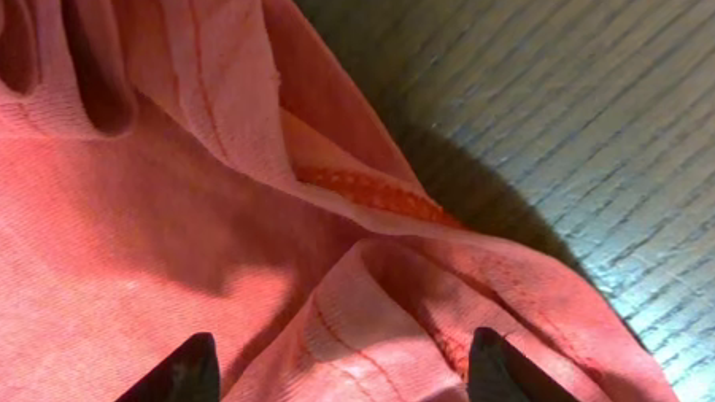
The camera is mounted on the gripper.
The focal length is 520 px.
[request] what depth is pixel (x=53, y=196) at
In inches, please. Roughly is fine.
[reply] About 4 in.
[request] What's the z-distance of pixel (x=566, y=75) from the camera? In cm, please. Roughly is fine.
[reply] About 10 cm.
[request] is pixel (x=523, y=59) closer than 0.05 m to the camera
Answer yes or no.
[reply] No.
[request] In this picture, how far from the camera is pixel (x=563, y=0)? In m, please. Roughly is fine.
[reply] About 0.09 m.
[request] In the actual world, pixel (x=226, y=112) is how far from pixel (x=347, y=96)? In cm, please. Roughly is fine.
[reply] About 2 cm.
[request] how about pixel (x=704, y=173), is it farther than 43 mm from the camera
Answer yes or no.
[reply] Yes.
